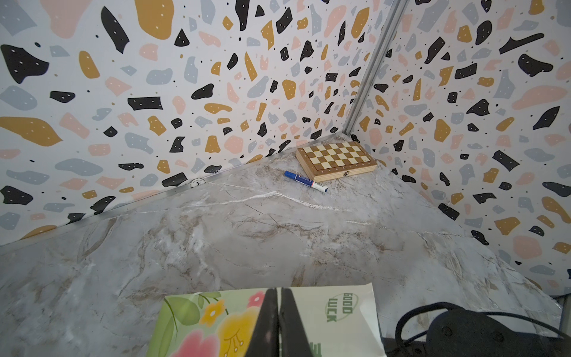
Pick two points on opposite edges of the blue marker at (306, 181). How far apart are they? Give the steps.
True size ≈ 12.9 cm
Opposite edges: (284, 172), (327, 190)
Apparent size = √((327 − 284)² + (190 − 172)²) = 47 px
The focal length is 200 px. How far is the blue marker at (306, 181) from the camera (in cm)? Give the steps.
Distance = focal length × true size / apparent size = 200 × 12.9 / 47 = 54.9 cm
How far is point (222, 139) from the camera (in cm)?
52.1
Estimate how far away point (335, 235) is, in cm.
48.7
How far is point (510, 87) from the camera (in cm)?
47.5
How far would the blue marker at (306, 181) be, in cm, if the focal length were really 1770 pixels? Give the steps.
Distance = focal length × true size / apparent size = 1770 × 12.9 / 47 = 485.8 cm
